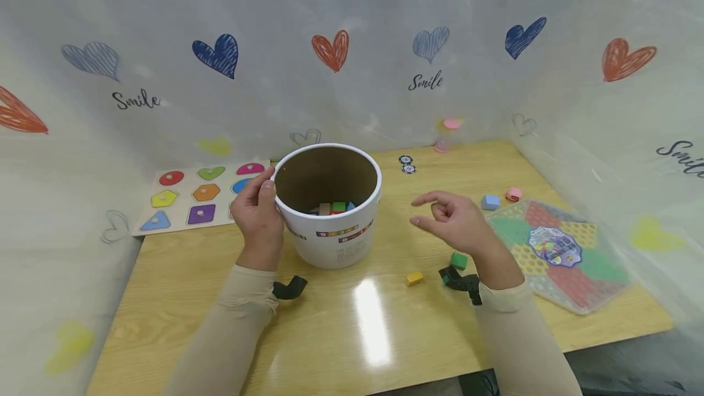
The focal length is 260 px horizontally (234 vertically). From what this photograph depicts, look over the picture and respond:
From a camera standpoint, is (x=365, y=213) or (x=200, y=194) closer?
(x=365, y=213)

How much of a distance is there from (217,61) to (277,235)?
381 mm

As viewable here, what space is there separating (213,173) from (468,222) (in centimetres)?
64.2

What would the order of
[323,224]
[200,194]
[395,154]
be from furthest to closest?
[395,154] → [200,194] → [323,224]

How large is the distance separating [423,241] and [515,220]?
8.87 inches

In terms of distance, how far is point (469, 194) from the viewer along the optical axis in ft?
2.125

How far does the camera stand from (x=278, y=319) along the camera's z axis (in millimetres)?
467

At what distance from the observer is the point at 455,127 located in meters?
0.719

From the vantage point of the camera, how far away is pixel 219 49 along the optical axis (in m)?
0.466

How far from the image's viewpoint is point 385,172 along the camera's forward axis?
707 mm

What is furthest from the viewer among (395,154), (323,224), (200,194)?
(395,154)

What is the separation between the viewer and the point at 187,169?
699 mm

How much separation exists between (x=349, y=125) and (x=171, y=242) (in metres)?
0.499

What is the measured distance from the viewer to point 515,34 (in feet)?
1.771

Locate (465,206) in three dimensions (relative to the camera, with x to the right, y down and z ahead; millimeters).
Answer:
(162, 14, 385)

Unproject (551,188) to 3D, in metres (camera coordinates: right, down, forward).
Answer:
(0.515, -0.025, 0.685)

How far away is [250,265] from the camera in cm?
39.1

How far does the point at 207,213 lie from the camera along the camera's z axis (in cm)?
61.1

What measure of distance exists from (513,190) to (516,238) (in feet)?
0.476

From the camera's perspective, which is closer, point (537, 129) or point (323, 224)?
point (323, 224)

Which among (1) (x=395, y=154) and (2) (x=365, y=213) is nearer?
(2) (x=365, y=213)

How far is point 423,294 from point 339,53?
54.8 cm

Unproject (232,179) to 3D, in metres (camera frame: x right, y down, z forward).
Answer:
(-0.327, -0.055, 0.694)
